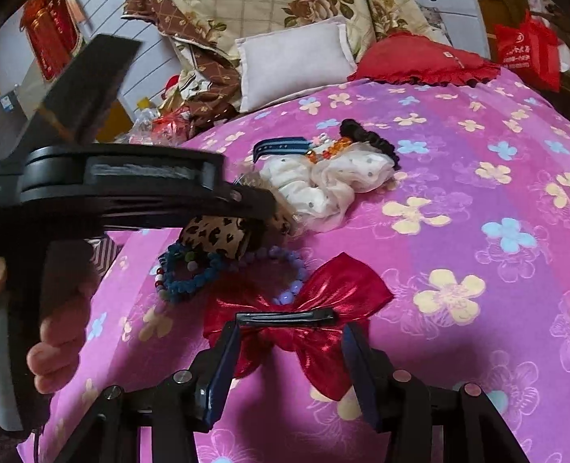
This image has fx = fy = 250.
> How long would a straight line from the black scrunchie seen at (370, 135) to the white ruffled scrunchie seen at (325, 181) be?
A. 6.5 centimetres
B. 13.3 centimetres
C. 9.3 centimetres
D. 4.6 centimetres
A. 6.5 centimetres
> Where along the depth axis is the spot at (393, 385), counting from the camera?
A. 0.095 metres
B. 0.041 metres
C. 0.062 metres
C. 0.062 metres
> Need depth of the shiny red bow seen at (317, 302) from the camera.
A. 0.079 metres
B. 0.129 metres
B. 0.129 metres
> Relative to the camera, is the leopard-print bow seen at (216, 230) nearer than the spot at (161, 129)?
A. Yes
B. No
A. Yes
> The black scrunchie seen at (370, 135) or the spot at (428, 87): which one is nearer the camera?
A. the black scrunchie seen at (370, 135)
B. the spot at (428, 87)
A. the black scrunchie seen at (370, 135)
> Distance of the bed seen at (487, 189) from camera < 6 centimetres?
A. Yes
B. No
B. No
